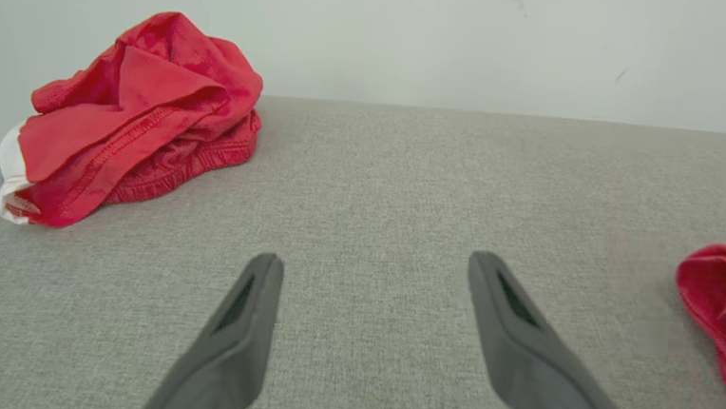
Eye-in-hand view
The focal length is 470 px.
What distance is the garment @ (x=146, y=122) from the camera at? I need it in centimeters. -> 27.1
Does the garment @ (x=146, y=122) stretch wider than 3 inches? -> yes
